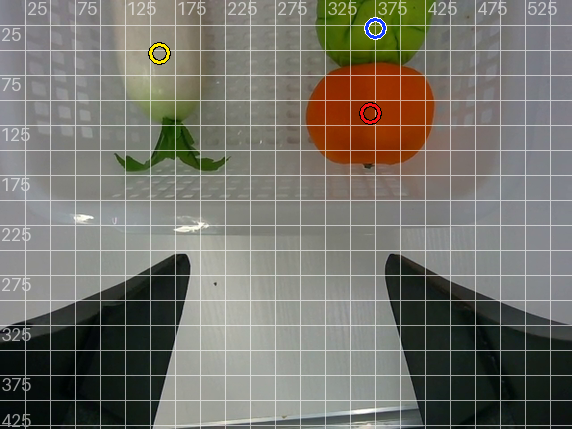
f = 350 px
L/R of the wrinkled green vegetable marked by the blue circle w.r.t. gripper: right
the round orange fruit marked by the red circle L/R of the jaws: right
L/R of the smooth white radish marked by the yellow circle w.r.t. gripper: left
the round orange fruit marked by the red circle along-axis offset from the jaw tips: 8.7 centimetres
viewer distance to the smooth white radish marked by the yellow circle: 21.1 centimetres
